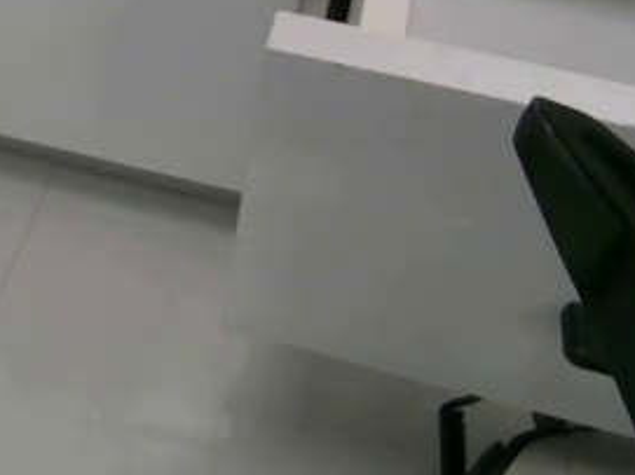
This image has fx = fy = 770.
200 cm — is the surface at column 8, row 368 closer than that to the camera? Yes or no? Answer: yes
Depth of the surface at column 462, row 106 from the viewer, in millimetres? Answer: Approximately 250 mm.
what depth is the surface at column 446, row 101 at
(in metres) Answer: Looks like 0.250 m.
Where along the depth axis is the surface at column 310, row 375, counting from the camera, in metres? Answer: I'd estimate 0.766 m.
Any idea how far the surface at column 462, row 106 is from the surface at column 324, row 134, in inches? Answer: Around 1.9 in, point to point.
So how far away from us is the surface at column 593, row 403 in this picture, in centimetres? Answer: It's 41.0 cm away.
